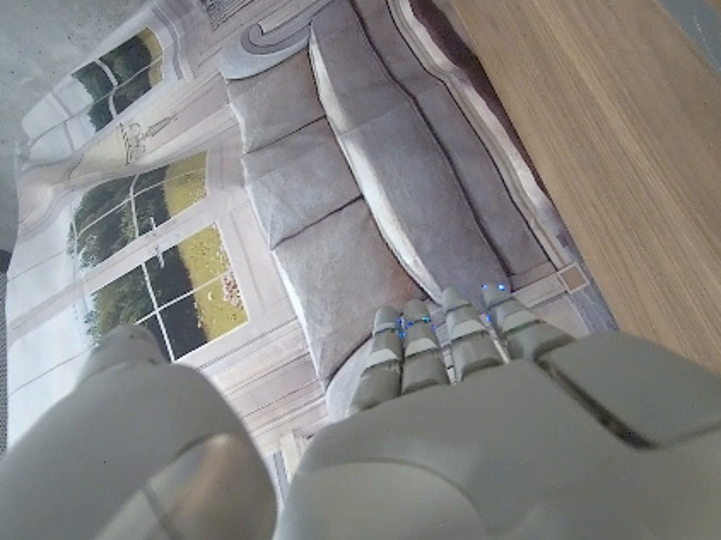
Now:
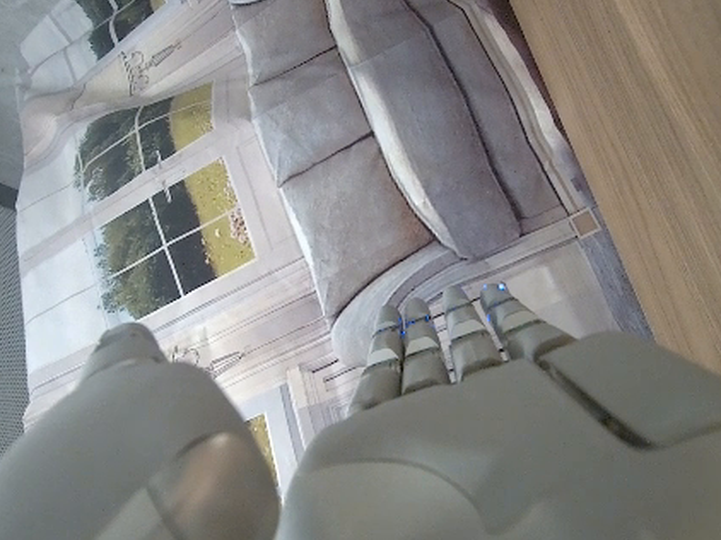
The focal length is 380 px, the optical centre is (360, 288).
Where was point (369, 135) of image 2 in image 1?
[359, 198]
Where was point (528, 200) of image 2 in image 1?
[516, 257]
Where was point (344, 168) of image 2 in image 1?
[335, 230]
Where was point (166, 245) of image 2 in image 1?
[158, 309]
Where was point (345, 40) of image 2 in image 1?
[334, 109]
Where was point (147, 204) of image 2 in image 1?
[140, 269]
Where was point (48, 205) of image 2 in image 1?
[40, 273]
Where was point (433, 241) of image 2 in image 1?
[425, 299]
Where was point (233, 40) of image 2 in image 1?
[227, 111]
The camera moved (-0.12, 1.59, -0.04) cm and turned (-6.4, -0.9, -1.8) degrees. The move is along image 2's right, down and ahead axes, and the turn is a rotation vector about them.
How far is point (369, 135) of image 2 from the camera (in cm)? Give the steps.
Match in image 1: (359, 198)
Lens distortion: small, but non-square pixels can throw off triangulation
Estimated depth ~ 50.9 cm
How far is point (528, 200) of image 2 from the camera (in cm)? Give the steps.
Match in image 1: (516, 257)
Lens distortion: small, but non-square pixels can throw off triangulation
Estimated depth ~ 45.4 cm
